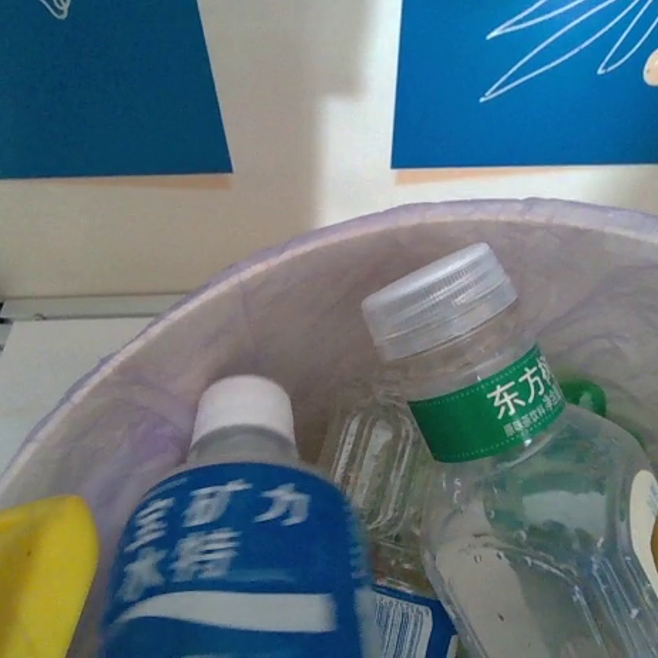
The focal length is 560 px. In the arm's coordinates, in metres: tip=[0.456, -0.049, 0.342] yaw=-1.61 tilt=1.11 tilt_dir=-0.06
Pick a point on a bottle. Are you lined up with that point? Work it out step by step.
Bottle: pixel (544, 494)
Going straight down, the gripper lands at: (363, 616)
Offset right in the image ≈ 0.043 m
Offset up in the image ≈ 0.019 m
Image right, in the arm's axes = (cos(yaw), sin(yaw)) = (cos(-1.61), sin(-1.61)) = (-0.039, -0.999)
Image up, in the arm's axes = (-sin(yaw), cos(yaw)) = (0.999, -0.039)
Move = offset right * image right + offset up * image up = 0.043 * (-0.039, -0.999) + 0.019 * (0.999, -0.039) = (0.017, -0.044) m
New position = tip + move = (0.456, -0.049) + (0.017, -0.044) = (0.473, -0.093) m
Distance to move = sqrt(0.017^2 + (-0.044)^2) = 0.047 m
Lined up (within 0.02 m)? 0.047 >= 0.02, so no
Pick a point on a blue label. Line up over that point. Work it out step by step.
Blue label: pixel (415, 623)
Going straight down, the gripper lands at: (363, 616)
Offset right in the image ≈ 0.015 m
Offset up in the image ≈ -0.001 m
Image right, in the arm's axes = (cos(yaw), sin(yaw)) = (cos(-1.61), sin(-1.61)) = (-0.039, -0.999)
Image up, in the arm's axes = (-sin(yaw), cos(yaw)) = (0.999, -0.039)
Move = offset right * image right + offset up * image up = 0.015 * (-0.039, -0.999) + (-0.001) * (0.999, -0.039) = (-0.002, -0.015) m
New position = tip + move = (0.456, -0.049) + (-0.002, -0.015) = (0.454, -0.064) m
Distance to move = sqrt((-0.002)^2 + (-0.015)^2) = 0.015 m
Lined up before the move (within 0.02 m)? 0.015 < 0.02, so yes
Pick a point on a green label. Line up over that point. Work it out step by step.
Green label: pixel (492, 416)
Going straight down, the gripper lands at: (363, 616)
Offset right in the image ≈ 0.031 m
Offset up in the image ≈ 0.035 m
Image right, in the arm's axes = (cos(yaw), sin(yaw)) = (cos(-1.61), sin(-1.61)) = (-0.039, -0.999)
Image up, in the arm's axes = (-sin(yaw), cos(yaw)) = (0.999, -0.039)
Move = offset right * image right + offset up * image up = 0.031 * (-0.039, -0.999) + 0.035 * (0.999, -0.039) = (0.034, -0.032) m
New position = tip + move = (0.456, -0.049) + (0.034, -0.032) = (0.490, -0.081) m
Distance to move = sqrt(0.034^2 + (-0.032)^2) = 0.047 m
Lined up before the move (within 0.02 m)? 0.047 >= 0.02, so no
